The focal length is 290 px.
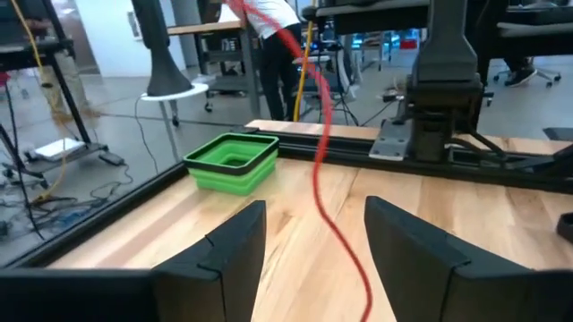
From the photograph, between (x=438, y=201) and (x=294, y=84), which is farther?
(x=294, y=84)

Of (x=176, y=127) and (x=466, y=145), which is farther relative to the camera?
(x=176, y=127)

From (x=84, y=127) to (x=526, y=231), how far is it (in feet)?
9.572

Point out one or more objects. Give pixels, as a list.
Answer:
- strand (334,225)

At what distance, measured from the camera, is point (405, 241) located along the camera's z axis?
7.5 centimetres

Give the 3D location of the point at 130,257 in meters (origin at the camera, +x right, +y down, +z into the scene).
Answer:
(-0.176, 0.104, 0.320)

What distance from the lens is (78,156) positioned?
229.0cm

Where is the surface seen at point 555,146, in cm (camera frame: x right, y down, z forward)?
(43.3, -2.9, 46.6)

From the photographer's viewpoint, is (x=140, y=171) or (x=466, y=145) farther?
(x=140, y=171)

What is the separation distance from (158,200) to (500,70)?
4349 millimetres

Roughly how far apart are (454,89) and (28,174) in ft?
9.304

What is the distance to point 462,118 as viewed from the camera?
393 mm

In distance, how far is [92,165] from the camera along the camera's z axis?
2.387 meters

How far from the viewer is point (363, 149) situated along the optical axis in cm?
48.9

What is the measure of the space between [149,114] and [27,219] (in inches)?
84.52

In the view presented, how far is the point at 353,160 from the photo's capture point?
460 millimetres

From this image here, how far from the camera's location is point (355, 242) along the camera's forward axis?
31.0 cm

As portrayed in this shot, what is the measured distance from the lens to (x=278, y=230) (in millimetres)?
341
